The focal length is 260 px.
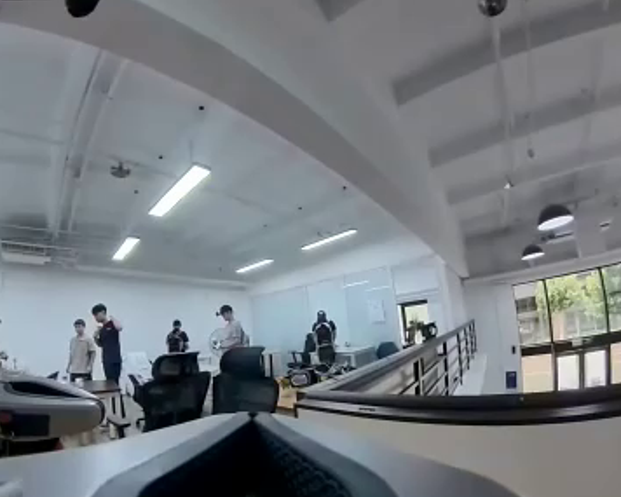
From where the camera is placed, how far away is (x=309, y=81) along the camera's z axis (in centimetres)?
131.1

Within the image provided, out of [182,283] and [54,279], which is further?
[182,283]

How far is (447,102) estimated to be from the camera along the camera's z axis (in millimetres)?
3227

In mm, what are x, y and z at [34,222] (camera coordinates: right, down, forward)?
(-4968, -716, 3274)

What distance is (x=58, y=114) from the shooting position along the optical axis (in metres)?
1.839

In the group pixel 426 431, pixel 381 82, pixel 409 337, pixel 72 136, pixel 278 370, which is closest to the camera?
pixel 426 431

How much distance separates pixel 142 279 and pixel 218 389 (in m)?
5.228

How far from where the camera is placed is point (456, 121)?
3.584 m

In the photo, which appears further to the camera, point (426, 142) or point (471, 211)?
point (471, 211)

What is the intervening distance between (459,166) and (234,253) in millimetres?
5351

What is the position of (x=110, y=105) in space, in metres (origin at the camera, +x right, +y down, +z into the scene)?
(-2.057, -1.661, 2.238)

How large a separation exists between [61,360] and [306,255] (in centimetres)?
597.0

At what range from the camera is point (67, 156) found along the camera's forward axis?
2316 mm

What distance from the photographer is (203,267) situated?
619.6cm

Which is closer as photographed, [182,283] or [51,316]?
[51,316]

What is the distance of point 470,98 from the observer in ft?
10.455

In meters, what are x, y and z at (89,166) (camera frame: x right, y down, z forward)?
(-3.011, -1.293, 2.904)

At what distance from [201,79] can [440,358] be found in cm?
311.2

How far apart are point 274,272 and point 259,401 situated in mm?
5469

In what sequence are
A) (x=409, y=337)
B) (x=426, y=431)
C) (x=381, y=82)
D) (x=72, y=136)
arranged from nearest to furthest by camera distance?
(x=426, y=431), (x=72, y=136), (x=381, y=82), (x=409, y=337)

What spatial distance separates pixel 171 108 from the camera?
2.616 metres

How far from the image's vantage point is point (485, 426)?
18.26 inches

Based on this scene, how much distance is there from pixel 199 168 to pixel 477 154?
4.257m
